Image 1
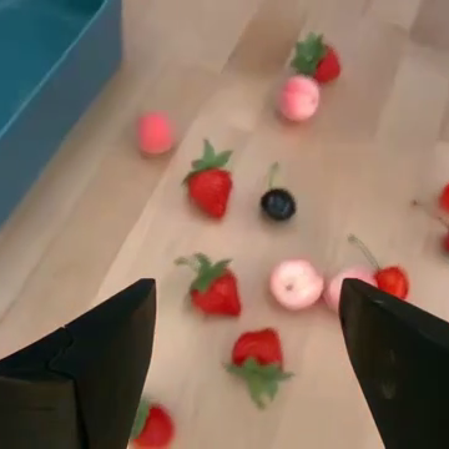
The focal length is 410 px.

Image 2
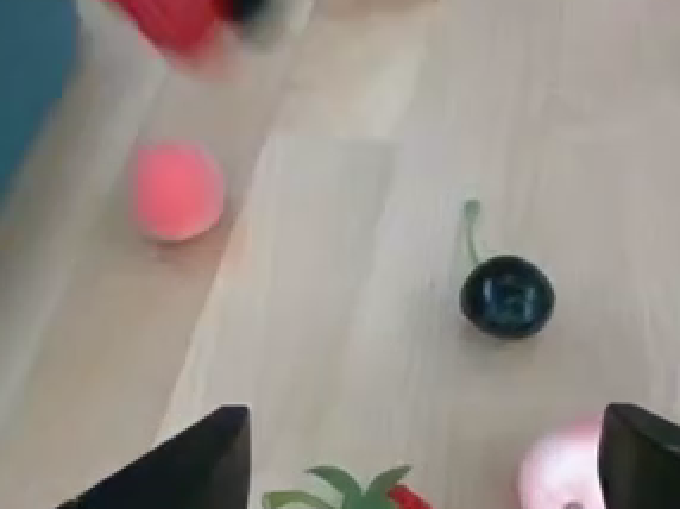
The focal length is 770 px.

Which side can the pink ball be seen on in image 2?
left
